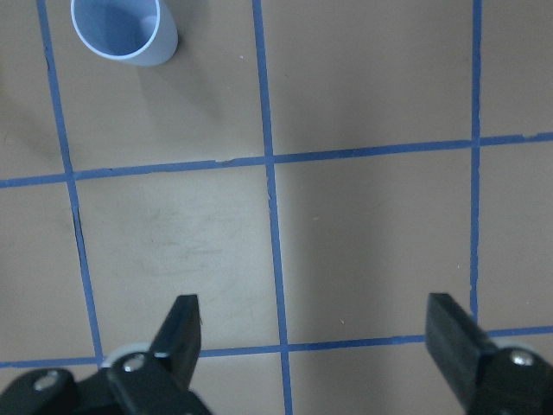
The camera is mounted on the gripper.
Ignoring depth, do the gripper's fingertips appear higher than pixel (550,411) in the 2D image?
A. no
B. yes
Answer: B
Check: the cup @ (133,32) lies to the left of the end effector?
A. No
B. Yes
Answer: B
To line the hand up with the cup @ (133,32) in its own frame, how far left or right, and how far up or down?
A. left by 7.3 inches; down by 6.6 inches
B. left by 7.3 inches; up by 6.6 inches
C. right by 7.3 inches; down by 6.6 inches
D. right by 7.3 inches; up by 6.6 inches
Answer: B
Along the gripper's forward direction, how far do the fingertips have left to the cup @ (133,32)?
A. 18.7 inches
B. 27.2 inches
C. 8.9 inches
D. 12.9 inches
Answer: D
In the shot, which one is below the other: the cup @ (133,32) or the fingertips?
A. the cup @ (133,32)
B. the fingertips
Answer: B
